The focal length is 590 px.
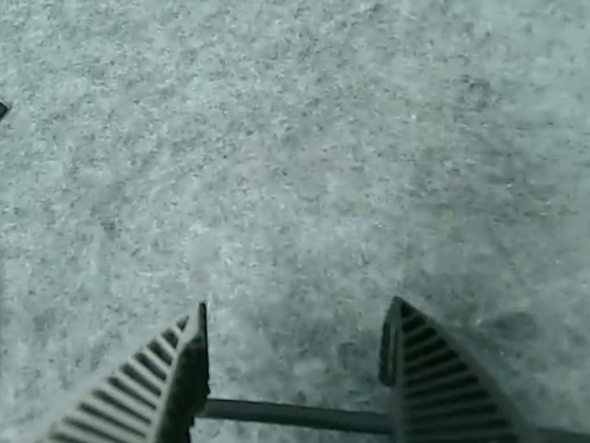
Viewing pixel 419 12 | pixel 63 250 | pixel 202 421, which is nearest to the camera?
pixel 202 421

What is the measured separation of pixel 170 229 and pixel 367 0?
110 mm

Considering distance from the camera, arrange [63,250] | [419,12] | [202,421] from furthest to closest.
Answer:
[419,12], [63,250], [202,421]

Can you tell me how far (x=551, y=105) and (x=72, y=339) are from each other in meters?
0.17

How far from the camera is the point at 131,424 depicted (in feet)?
0.30

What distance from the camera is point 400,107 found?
0.20m

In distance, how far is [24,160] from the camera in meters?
0.20

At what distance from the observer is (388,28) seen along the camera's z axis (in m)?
0.21

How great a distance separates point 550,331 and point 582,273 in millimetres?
20

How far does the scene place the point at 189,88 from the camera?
0.680ft

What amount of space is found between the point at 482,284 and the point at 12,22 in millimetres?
198

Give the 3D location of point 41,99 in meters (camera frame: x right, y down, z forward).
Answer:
(-0.093, -0.044, 0.211)

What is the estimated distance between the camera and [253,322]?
17.3 centimetres

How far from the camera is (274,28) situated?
0.702ft

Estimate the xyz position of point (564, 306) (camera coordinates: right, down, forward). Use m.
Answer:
(0.075, 0.024, 0.168)

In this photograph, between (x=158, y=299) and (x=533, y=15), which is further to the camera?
(x=533, y=15)

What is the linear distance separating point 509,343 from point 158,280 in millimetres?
103

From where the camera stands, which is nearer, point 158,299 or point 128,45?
point 158,299

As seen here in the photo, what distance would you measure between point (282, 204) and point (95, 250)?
0.06m

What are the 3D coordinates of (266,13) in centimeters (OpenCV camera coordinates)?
(-1.0, -7.7, 21.7)

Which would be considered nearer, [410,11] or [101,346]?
[101,346]

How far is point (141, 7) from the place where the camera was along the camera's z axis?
22.4 cm

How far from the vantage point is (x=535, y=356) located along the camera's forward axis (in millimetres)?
163
